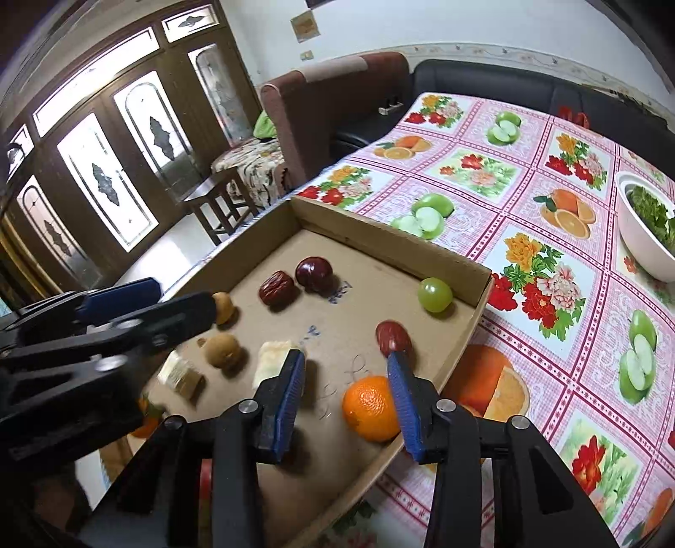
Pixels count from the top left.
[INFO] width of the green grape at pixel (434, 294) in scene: 2.6cm
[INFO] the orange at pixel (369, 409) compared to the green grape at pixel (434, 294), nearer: the orange
